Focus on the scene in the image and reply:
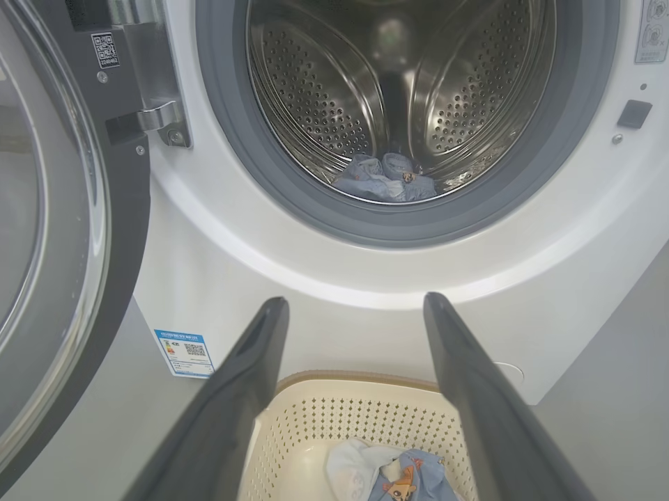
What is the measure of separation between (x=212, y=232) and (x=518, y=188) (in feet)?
1.000

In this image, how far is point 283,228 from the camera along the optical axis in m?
0.369

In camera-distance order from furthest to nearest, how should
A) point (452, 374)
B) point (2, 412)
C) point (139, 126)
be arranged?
point (139, 126)
point (2, 412)
point (452, 374)

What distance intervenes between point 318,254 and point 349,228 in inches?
1.90

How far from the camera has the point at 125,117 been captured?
0.252 metres

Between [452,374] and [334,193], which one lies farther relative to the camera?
[334,193]

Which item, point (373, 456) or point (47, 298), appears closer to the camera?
point (47, 298)

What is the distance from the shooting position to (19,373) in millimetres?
174

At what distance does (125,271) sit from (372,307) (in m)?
0.246

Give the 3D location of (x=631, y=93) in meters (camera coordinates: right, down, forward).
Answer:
(0.238, -0.127, 0.251)

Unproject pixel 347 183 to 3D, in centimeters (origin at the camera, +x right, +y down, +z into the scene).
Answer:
(1.3, -7.5, 38.3)

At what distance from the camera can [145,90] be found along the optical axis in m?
0.270

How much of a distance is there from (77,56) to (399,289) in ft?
1.121

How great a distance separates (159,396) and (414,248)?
436 mm

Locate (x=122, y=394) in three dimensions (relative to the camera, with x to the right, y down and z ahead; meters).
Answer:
(-0.309, 0.211, 0.526)

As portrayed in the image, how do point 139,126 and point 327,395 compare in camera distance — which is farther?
point 327,395

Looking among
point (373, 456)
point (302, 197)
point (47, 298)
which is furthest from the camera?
point (373, 456)

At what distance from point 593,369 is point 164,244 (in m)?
0.724

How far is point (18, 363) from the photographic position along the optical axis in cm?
18.0

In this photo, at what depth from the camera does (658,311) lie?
0.723m

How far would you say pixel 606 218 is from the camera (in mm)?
307

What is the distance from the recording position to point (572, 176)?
0.302m

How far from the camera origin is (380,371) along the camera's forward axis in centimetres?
48.8
